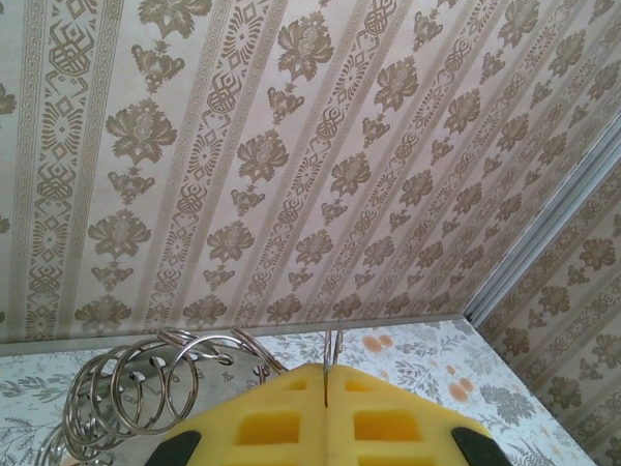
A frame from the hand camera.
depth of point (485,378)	809 mm
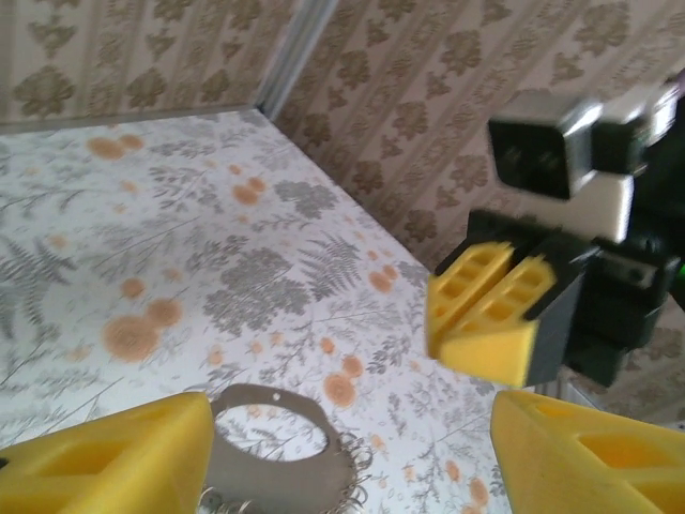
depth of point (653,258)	185 mm
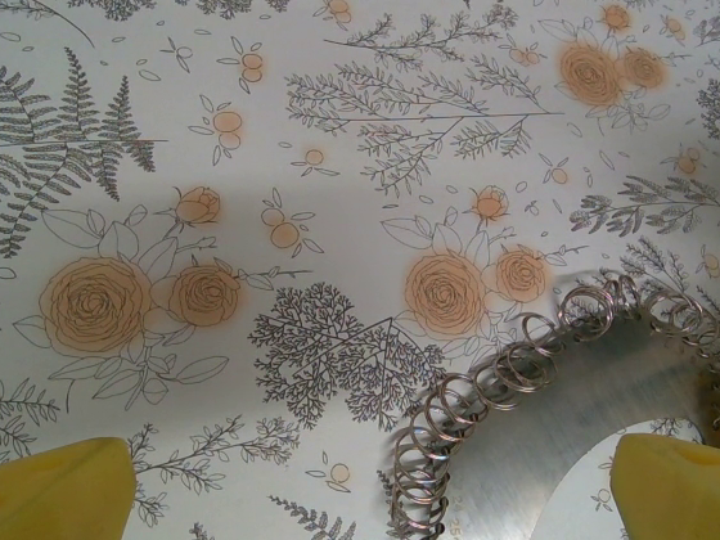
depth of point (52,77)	221 mm
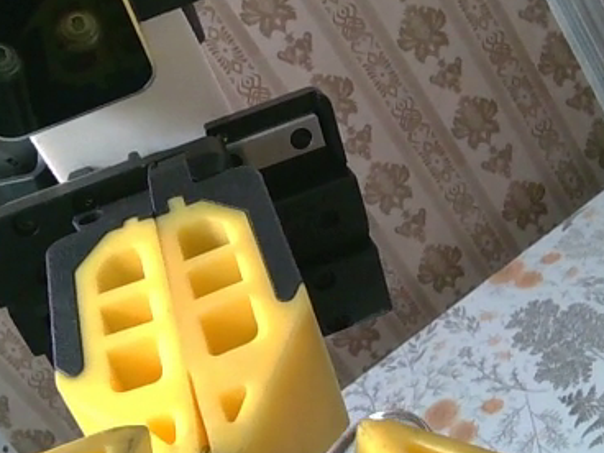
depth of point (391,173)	830 mm
